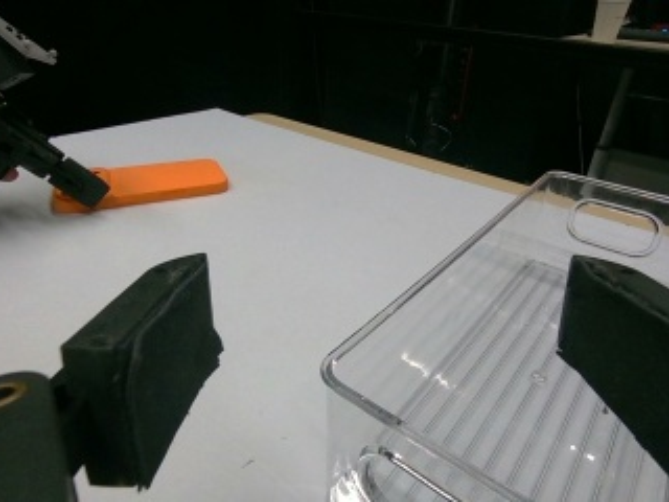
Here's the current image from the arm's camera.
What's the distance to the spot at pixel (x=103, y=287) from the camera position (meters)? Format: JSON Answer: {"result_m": 0.305}
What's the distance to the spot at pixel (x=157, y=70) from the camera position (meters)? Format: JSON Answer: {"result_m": 1.124}
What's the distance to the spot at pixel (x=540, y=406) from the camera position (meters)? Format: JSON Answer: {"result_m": 0.223}
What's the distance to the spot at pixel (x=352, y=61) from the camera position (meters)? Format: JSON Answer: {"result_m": 1.668}
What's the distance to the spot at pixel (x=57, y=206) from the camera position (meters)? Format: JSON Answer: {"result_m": 0.395}
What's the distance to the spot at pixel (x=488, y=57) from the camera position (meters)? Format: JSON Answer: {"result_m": 1.845}
